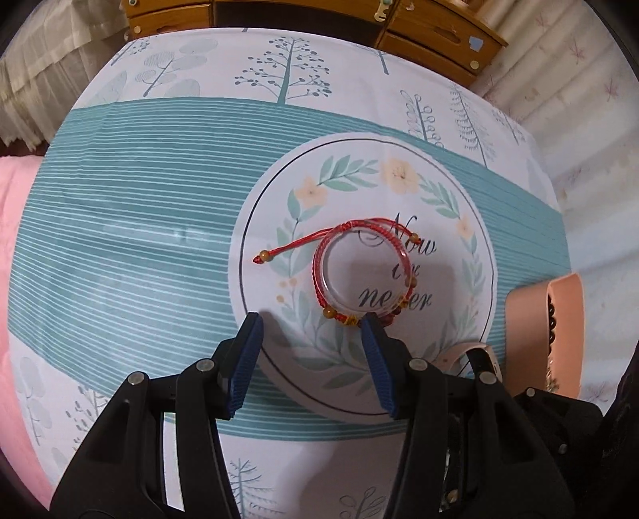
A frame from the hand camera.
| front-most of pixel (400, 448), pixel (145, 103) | pixel (400, 448) |
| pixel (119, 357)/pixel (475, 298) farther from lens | pixel (475, 298) |
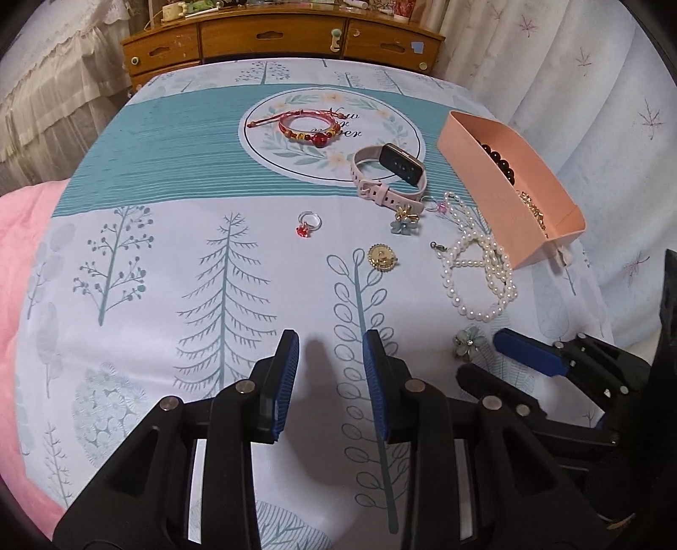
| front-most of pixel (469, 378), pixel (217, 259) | pixel (469, 378) |
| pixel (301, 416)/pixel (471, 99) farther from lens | pixel (471, 99) |
